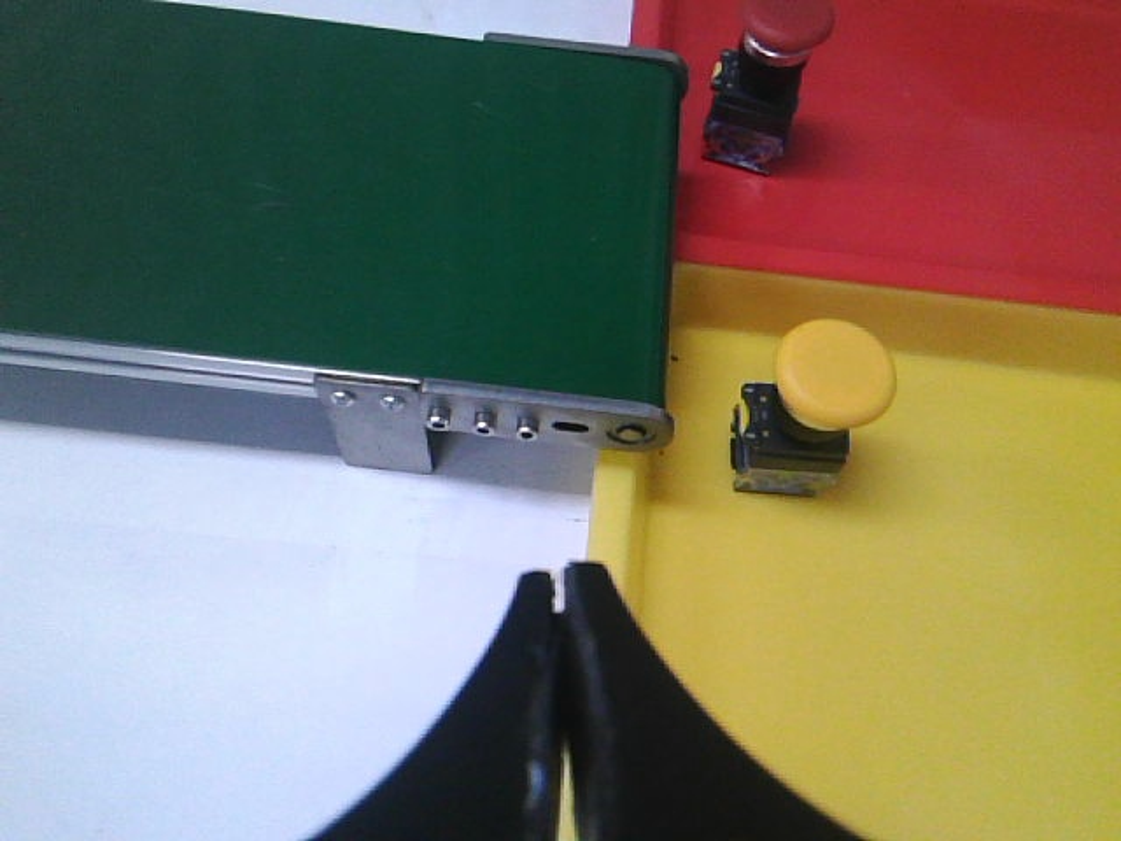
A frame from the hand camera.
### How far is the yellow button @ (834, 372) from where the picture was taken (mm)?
268

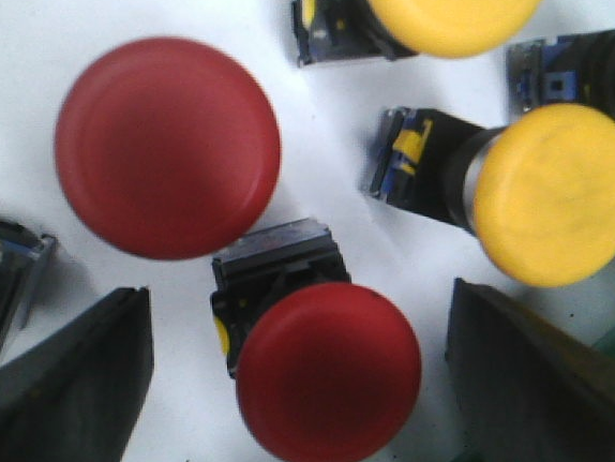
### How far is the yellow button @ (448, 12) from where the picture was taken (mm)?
97

